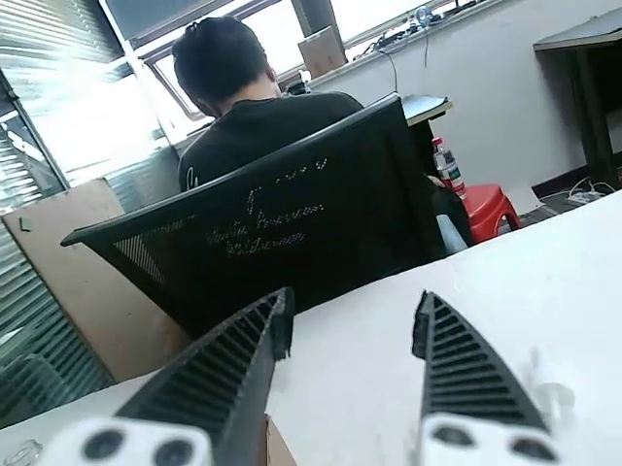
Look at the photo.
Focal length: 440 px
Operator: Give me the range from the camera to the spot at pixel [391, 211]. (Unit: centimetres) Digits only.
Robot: 62.9
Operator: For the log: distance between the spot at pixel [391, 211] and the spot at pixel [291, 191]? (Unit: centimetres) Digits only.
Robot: 16.1
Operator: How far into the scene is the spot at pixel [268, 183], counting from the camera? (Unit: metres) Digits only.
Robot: 0.531
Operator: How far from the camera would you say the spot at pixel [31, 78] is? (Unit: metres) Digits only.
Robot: 1.524
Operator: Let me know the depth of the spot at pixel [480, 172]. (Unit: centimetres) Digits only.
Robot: 244.6
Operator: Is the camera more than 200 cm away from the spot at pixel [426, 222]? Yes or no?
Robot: No.
